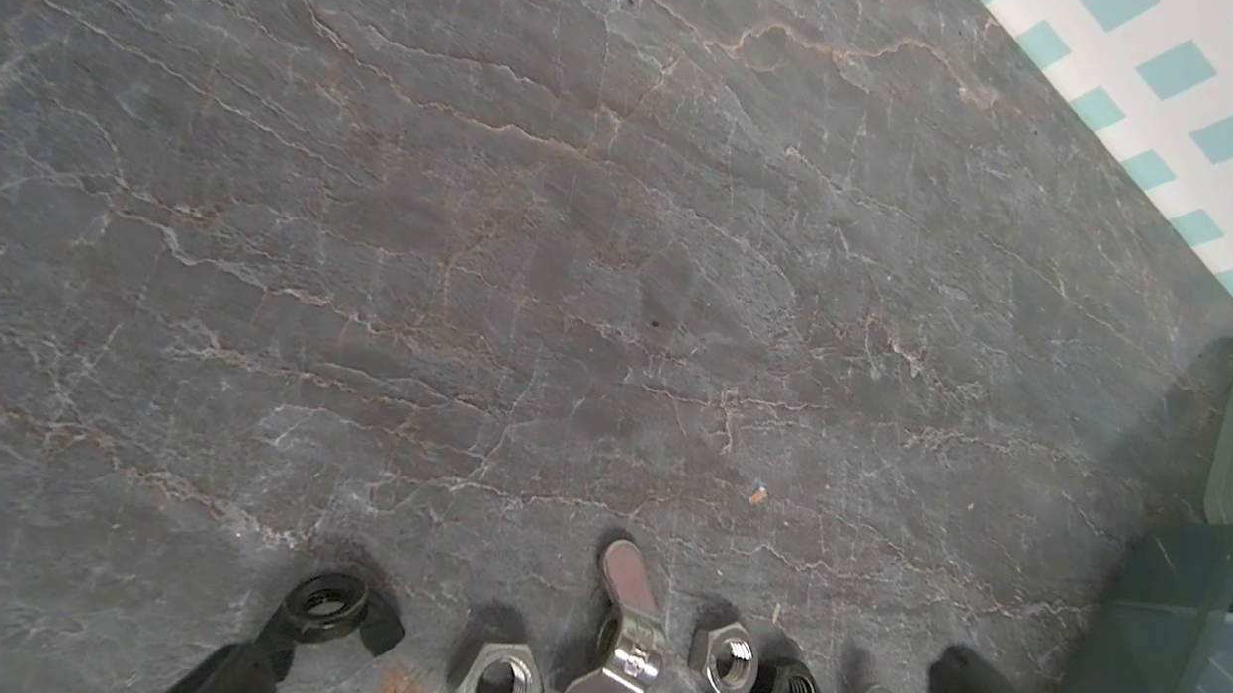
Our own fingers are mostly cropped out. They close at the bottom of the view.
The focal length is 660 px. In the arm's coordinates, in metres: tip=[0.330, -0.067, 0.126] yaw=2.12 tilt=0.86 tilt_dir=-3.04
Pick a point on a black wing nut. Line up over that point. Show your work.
Black wing nut: at (332, 610)
Spot straight below the gripper: (412, 603)
Error right in the picture: about -0.023 m
Error up in the picture: about 0.000 m
Picture right, in the arm's axes = (cos(yaw), sin(yaw)) = (cos(2.12), sin(2.12)) = (-0.522, 0.853)
Picture up, in the arm's axes = (-sin(yaw), cos(yaw)) = (-0.853, -0.522)
Move = error right * picture right + error up * picture up = -0.023 * (-0.522, 0.853) + 0.000 * (-0.853, -0.522) = (0.012, -0.020) m
Target = tip + move = (0.330, -0.067) + (0.012, -0.020) = (0.342, -0.087) m
Length of the move = sqrt(0.012^2 + (-0.020)^2) = 0.023 m
Lined up already (within 0.02 m)? 0.023 >= 0.02, so no
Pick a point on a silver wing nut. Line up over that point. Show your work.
Silver wing nut: at (614, 660)
Spot straight below the gripper: (412, 603)
Error right in the picture: about 0.057 m
Error up in the picture: about -0.016 m
Picture right, in the arm's axes = (cos(yaw), sin(yaw)) = (cos(2.12), sin(2.12)) = (-0.522, 0.853)
Picture up, in the arm's axes = (-sin(yaw), cos(yaw)) = (-0.853, -0.522)
Move = error right * picture right + error up * picture up = 0.057 * (-0.522, 0.853) + (-0.016) * (-0.853, -0.522) = (-0.016, 0.057) m
Target = tip + move = (0.330, -0.067) + (-0.016, 0.057) = (0.314, -0.010) m
Length of the move = sqrt((-0.016)^2 + 0.057^2) = 0.059 m
Lined up already (within 0.02 m)? 0.059 >= 0.02, so no
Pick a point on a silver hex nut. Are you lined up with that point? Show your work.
Silver hex nut: at (498, 676)
Spot straight below the gripper: (412, 603)
Error right in the picture: about 0.027 m
Error up in the picture: about -0.020 m
Picture right, in the arm's axes = (cos(yaw), sin(yaw)) = (cos(2.12), sin(2.12)) = (-0.522, 0.853)
Picture up, in the arm's axes = (-sin(yaw), cos(yaw)) = (-0.853, -0.522)
Move = error right * picture right + error up * picture up = 0.027 * (-0.522, 0.853) + (-0.020) * (-0.853, -0.522) = (0.003, 0.033) m
Target = tip + move = (0.330, -0.067) + (0.003, 0.033) = (0.333, -0.034) m
Length of the move = sqrt(0.003^2 + 0.033^2) = 0.033 m
Lined up (within 0.02 m)? 0.033 >= 0.02, so no
